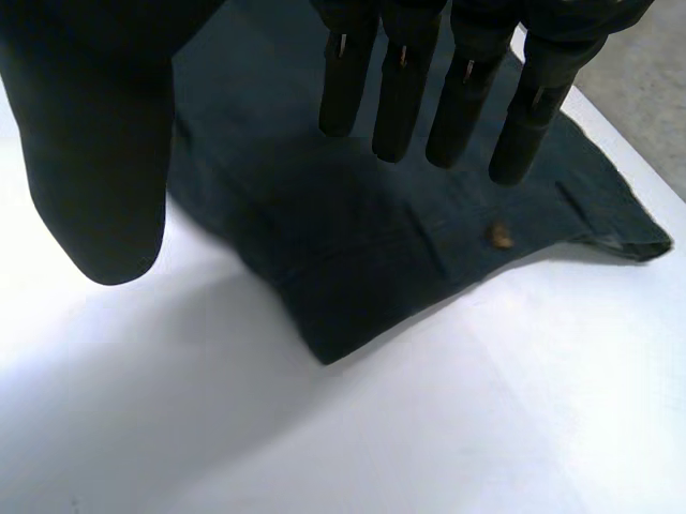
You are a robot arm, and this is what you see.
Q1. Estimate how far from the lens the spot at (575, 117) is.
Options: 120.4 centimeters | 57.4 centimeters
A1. 57.4 centimeters

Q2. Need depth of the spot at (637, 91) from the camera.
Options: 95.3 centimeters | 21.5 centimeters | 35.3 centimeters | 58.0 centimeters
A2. 58.0 centimeters

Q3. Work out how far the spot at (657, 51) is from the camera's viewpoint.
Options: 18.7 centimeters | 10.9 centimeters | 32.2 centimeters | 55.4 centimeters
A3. 55.4 centimeters

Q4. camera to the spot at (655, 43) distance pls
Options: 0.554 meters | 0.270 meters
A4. 0.554 meters

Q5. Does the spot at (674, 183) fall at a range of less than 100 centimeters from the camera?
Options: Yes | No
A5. Yes

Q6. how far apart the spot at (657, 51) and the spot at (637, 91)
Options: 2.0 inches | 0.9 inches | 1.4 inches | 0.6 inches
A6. 2.0 inches

